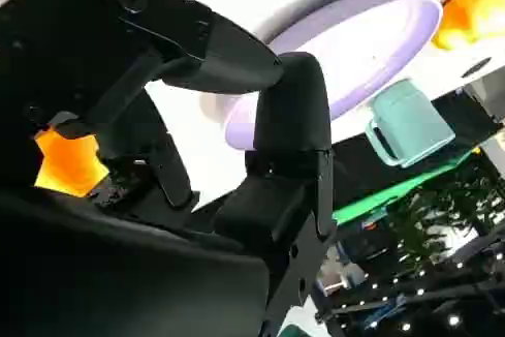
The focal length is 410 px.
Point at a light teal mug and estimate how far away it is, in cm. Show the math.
Position in the image: (414, 130)
Edges: (373, 146), (432, 105)
Size in pixels = sqrt((432 - 373)^2 + (146 - 105)^2) = 72 px
Real size: about 9.3 cm
Distance from the camera = focal length * real size / size in pixels = 410 * 9.3 / 72 = 53.0 cm
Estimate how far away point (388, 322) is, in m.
5.266
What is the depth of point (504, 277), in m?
4.370
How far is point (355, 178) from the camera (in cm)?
98.6
